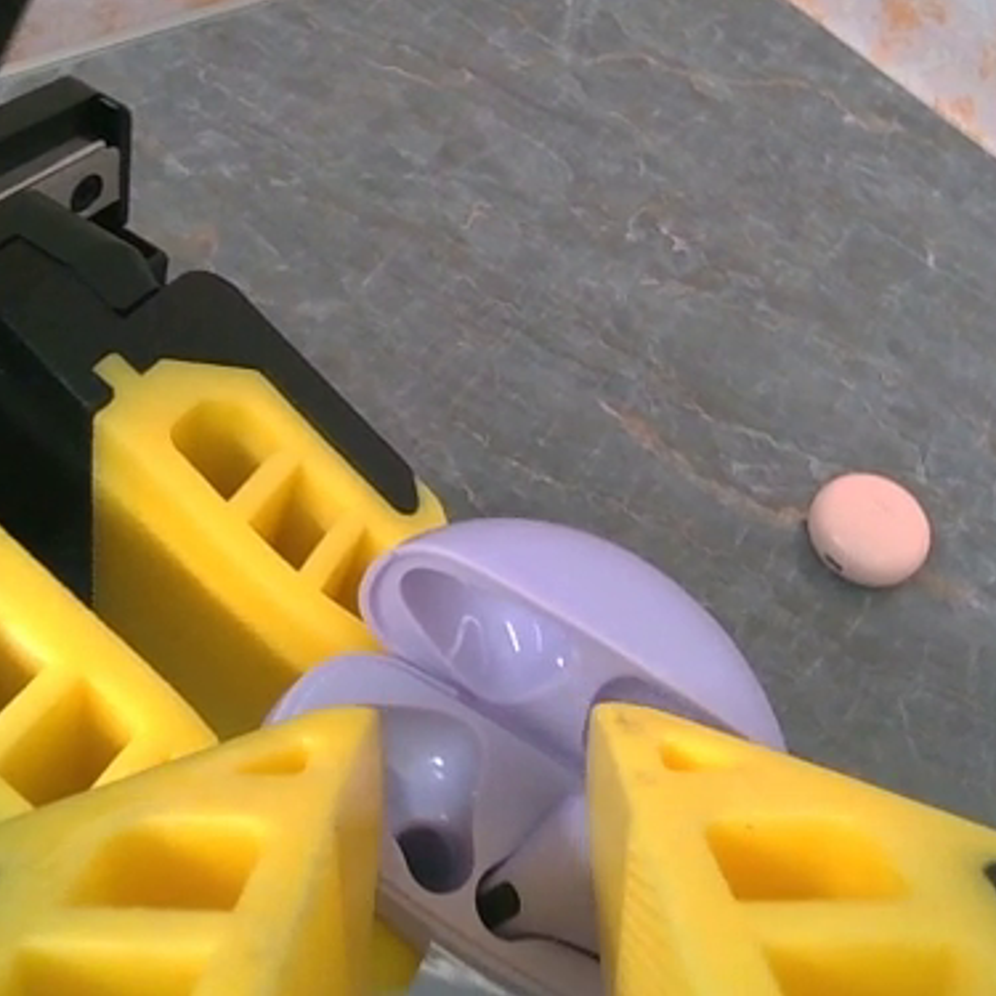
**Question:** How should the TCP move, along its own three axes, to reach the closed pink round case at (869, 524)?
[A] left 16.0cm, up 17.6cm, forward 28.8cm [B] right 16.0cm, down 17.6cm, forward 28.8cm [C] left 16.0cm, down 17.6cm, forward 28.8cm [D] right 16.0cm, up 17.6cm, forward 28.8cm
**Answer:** [B]

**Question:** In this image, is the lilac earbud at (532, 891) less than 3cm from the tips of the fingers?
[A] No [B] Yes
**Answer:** [B]

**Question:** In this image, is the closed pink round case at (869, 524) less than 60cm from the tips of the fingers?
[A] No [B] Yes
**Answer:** [B]

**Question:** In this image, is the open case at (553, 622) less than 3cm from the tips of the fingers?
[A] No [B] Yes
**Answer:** [B]

